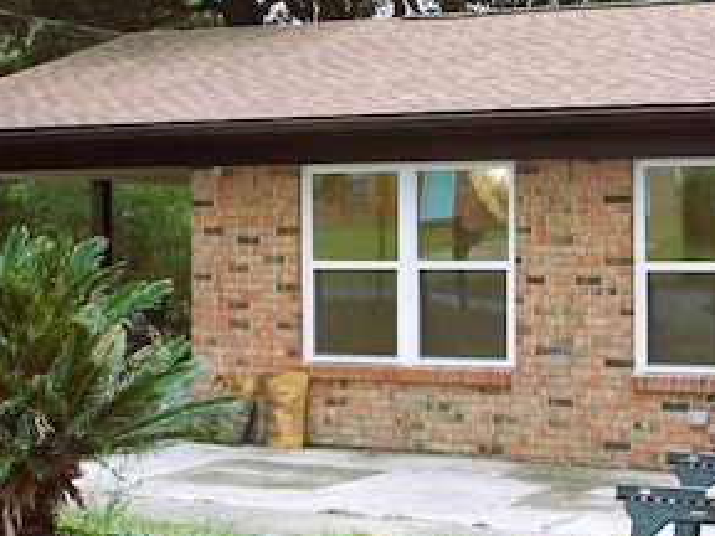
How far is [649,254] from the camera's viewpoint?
1219 centimetres

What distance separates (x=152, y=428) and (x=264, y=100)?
6.46 metres

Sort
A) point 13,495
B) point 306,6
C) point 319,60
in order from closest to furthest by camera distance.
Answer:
1. point 13,495
2. point 319,60
3. point 306,6

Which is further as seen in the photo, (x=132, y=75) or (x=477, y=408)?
(x=132, y=75)

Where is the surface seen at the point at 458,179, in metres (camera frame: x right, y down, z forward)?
(0.77, -0.67, 12.94)

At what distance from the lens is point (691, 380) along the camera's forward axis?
471 inches

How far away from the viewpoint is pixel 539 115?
469 inches

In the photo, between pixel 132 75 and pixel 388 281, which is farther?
pixel 132 75

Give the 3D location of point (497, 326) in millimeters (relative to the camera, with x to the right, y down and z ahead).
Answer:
(1065, 442, 12870)

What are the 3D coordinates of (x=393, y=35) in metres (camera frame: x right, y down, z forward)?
(0.34, -2.16, 15.79)

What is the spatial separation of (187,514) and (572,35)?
20.1 feet

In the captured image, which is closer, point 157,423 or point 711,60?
point 157,423

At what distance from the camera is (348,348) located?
44.2 ft

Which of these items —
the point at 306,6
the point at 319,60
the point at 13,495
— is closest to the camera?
the point at 13,495

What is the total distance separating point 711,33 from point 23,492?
812 centimetres

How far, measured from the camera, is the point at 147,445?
298 inches

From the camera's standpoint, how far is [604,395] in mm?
12278

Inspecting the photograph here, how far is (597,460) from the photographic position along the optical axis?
12.3m

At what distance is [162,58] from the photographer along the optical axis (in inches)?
654

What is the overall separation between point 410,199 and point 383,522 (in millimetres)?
3702

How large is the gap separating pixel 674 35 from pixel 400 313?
3242mm

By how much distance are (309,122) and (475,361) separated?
7.24 feet

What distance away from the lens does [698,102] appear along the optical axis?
11356mm
